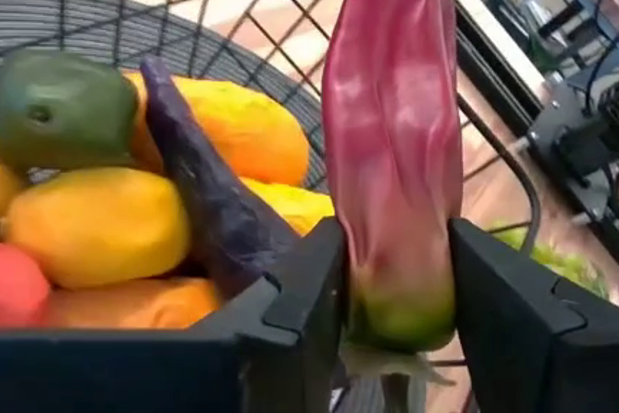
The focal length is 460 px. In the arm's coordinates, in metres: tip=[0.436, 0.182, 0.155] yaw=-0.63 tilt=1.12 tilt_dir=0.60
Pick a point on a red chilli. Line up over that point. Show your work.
Red chilli: at (393, 127)
Where the gripper would land: (403, 240)
Gap right in the image ≈ -0.017 m
Gap up in the image ≈ 0.013 m
Image right, in the arm's axes = (cos(yaw), sin(yaw)) = (cos(-0.63), sin(-0.63)) = (0.808, -0.589)
Image up, in the arm's axes = (-sin(yaw), cos(yaw)) = (0.589, 0.808)
Move = gap right × image right + gap up × image up = -0.017 × (0.808, -0.589) + 0.013 × (0.589, 0.808) = (-0.006, 0.021) m
Goal = tip + move = (0.436, 0.182) + (-0.006, 0.021) = (0.430, 0.203) m
Distance to move = √((-0.006)² + 0.021²) = 0.022 m
Already lined up (within 0.02 m)? 0.022 ≥ 0.02, so no
